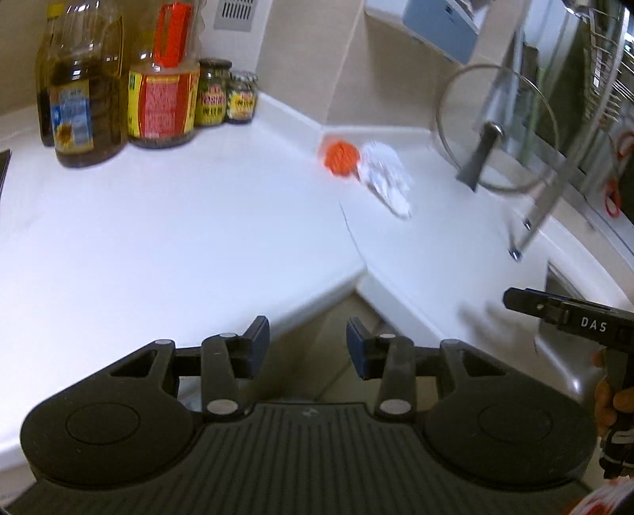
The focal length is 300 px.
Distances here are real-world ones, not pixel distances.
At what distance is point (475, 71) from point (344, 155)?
53.1 centimetres

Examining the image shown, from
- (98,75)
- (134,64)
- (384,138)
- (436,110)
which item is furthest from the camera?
(436,110)

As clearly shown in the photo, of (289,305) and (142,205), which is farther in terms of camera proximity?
(142,205)

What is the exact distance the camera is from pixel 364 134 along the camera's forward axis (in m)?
0.519

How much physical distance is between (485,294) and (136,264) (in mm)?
408

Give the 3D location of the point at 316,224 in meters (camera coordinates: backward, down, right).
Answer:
(-0.349, -0.032, 0.008)

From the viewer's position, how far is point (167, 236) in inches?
10.70

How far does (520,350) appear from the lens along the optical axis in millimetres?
285

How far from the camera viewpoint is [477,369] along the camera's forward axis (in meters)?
0.075

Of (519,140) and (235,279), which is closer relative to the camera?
(235,279)

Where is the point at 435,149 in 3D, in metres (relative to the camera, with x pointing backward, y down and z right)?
(-0.747, -0.289, 0.353)

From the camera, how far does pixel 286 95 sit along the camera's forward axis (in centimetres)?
48.4

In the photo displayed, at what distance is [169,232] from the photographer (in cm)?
27.6

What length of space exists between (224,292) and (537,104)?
0.845 metres

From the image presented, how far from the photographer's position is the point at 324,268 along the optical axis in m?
0.299

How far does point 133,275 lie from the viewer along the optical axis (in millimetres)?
228

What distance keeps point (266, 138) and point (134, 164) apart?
24.0 centimetres

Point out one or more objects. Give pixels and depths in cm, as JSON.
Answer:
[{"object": "crumpled tissue", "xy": [386, 178], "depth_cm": 42.1}, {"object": "white countertop", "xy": [159, 237], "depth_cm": 26.8}, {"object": "orange scrap", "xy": [341, 158], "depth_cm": 44.4}, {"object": "white tabletop", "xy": [178, 222], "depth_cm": 29.1}]
